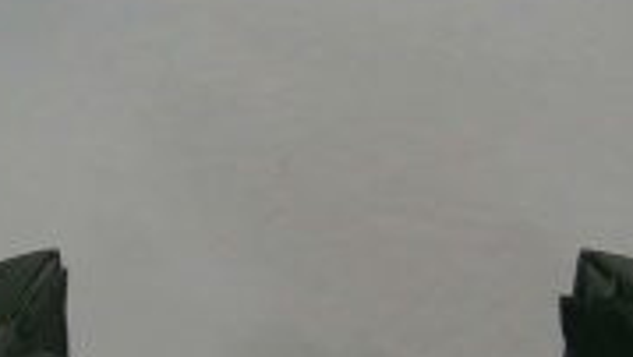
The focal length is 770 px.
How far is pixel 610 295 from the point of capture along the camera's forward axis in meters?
0.09

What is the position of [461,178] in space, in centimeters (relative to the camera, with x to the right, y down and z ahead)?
(3.0, 0.0, 16.6)

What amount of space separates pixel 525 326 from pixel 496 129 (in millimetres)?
45

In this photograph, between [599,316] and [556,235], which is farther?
[556,235]

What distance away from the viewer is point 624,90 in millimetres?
180

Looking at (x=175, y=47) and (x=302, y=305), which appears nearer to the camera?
(x=302, y=305)

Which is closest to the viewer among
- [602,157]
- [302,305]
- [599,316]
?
[599,316]

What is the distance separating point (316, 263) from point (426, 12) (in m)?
0.07

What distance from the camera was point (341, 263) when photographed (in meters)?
0.15

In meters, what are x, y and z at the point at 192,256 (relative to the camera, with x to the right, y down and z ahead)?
(-0.025, 0.016, 0.153)

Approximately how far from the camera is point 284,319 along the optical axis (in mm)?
148

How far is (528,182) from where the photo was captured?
0.546 feet

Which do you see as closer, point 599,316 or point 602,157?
point 599,316

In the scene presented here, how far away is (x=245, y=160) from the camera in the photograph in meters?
0.17

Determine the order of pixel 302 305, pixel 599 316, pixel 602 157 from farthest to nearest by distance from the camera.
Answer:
pixel 602 157
pixel 302 305
pixel 599 316

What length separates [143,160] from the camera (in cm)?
16.3

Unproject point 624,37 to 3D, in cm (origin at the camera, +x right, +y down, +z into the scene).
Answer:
(7.0, -3.2, 18.8)

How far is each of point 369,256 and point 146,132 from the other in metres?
0.06

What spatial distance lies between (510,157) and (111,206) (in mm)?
85

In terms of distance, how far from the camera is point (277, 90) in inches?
6.87

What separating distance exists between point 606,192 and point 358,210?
0.171 feet

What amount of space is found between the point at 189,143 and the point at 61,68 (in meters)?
0.04

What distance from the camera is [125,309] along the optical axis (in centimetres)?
14.6
